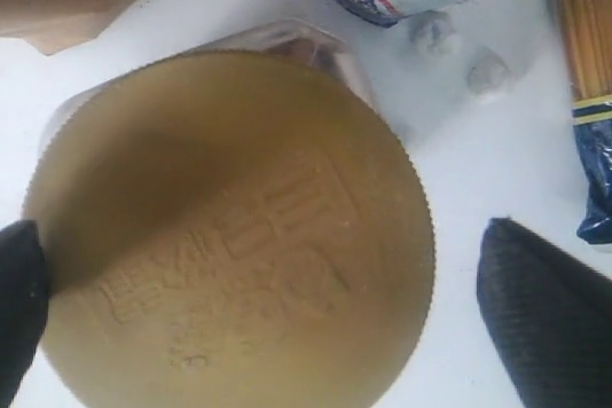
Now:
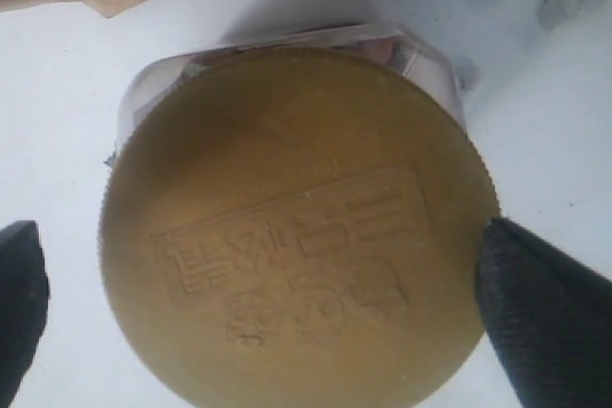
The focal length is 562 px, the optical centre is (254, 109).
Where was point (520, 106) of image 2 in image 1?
[449, 166]
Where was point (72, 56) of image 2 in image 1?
[6, 92]
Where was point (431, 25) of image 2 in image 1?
[367, 83]
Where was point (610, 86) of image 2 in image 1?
[531, 151]
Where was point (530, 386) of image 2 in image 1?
on the gripper
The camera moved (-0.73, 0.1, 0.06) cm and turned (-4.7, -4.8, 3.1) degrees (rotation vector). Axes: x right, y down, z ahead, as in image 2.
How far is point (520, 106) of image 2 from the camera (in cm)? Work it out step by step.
In image 1: (449, 166)
Lens distortion: small
Without the rotation = (449, 166) rotated by (4.7, 4.8, -3.1) degrees = (504, 109)
Disparity in x = 504 - 520 = -16 px
Pixels from centre = 504 - 254 = 250 px
Depth = (focal length · move right - pixels from centre · move ahead) / disparity = (562 · (-0.73) - 250 · 0.06) / (-16) = (-410.26 - 15) / (-16) = -425.26 / (-16) = 26.6 cm
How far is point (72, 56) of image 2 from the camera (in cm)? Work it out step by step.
In image 1: (6, 92)
Lens distortion: small
Without the rotation = (6, 92) rotated by (4.7, 4.8, -3.1) degrees = (58, 59)
Disparity in x = 58 - 72 = -14 px
Pixels from centre = 58 - 254 = -196 px
Depth = (focal length · move right - pixels from centre · move ahead) / disparity = (562 · (-0.73) - (-196) · 0.06) / (-14) = (-410.26 - (-11.76)) / (-14) = -398.5 / (-14) = 28.5 cm
